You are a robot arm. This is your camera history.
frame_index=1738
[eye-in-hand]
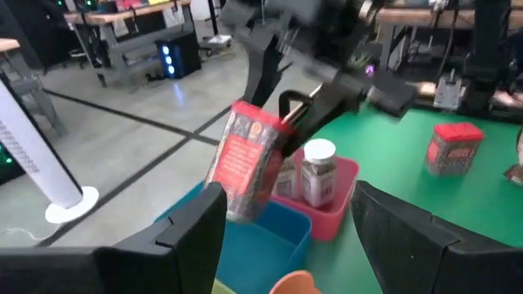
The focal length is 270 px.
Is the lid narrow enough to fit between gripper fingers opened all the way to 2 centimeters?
nope
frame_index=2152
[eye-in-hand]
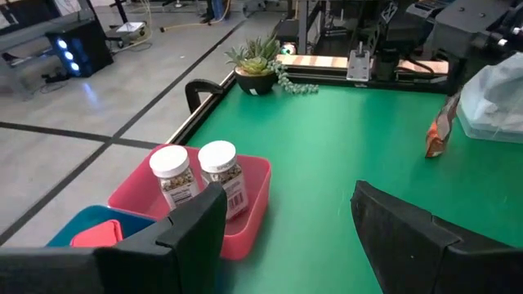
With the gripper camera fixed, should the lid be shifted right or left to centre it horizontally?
right
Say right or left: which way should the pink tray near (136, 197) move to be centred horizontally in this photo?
right
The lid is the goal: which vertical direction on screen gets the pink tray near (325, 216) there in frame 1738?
up
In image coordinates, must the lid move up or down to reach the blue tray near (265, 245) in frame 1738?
down
